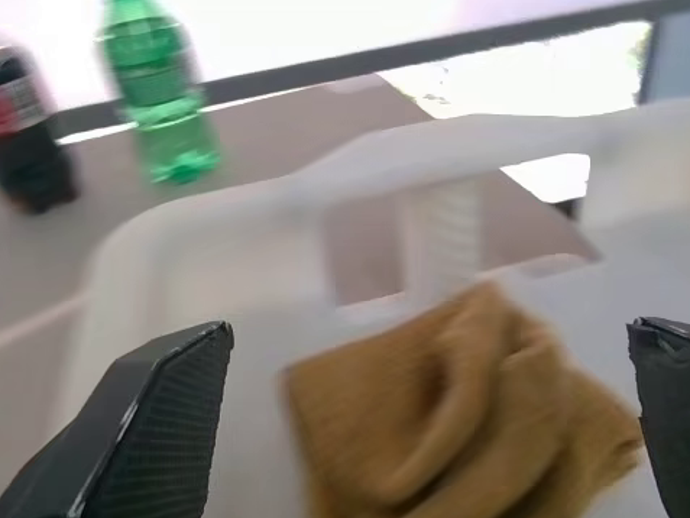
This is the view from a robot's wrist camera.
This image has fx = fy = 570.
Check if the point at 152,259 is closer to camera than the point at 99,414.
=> No.
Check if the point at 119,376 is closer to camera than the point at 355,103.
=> Yes.
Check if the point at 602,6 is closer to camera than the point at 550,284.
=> No.
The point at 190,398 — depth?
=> About 8.3cm from the camera.
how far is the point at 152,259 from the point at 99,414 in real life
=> They're about 13.8cm apart.
